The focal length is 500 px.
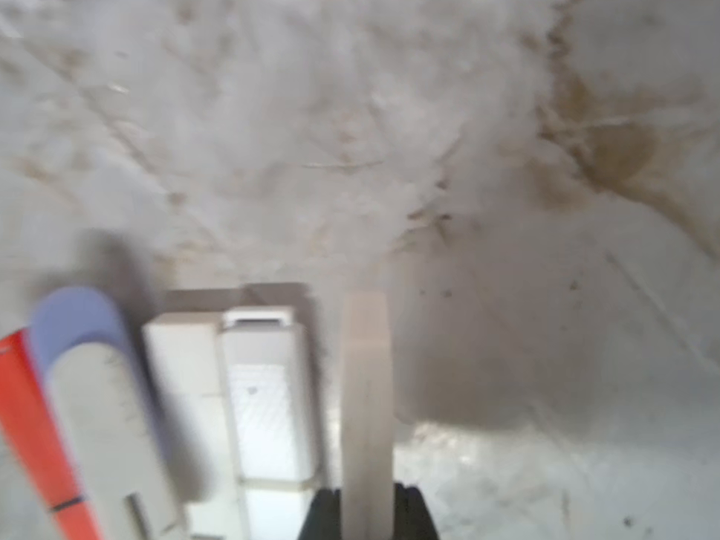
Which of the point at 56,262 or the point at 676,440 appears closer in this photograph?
the point at 676,440

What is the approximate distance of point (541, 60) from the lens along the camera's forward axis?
0.090 metres

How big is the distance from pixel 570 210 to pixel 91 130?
10.6cm

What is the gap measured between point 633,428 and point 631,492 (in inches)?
0.56

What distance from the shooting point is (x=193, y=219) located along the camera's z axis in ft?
0.378

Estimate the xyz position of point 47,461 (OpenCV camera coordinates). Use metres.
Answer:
(-0.072, 0.041, 0.122)

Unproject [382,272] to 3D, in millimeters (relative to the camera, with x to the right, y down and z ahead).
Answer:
(5, 0, 109)

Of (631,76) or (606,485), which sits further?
(606,485)

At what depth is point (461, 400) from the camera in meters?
0.113

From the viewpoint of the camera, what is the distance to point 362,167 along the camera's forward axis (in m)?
0.103

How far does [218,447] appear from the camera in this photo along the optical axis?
12.2 cm

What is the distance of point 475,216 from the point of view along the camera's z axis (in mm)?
101

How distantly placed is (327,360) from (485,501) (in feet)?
0.154

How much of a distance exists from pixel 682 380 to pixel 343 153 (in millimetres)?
81

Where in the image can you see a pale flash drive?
(366, 375)

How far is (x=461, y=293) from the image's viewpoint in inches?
4.17

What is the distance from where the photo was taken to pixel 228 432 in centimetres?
12.0
